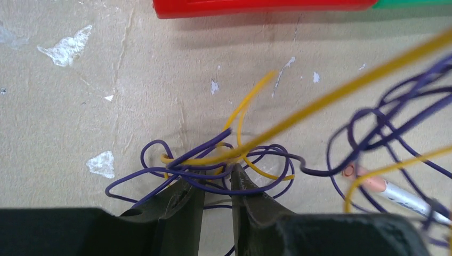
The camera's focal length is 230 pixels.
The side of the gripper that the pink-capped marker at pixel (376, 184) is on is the right.
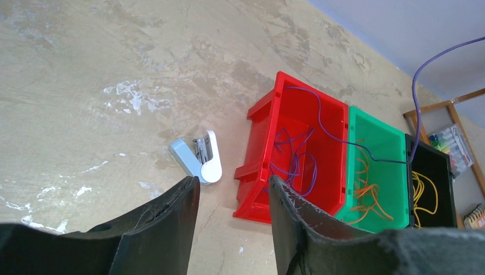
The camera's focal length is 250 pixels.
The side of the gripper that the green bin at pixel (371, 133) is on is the right.
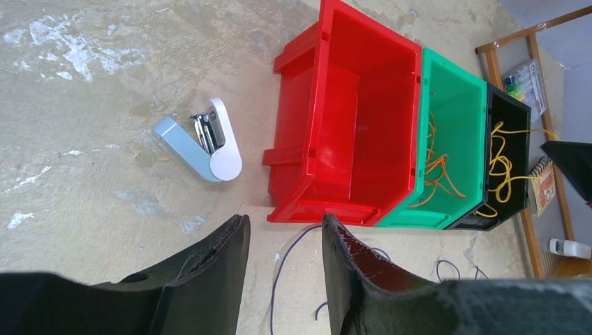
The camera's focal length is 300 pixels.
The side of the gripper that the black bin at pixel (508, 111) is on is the right.
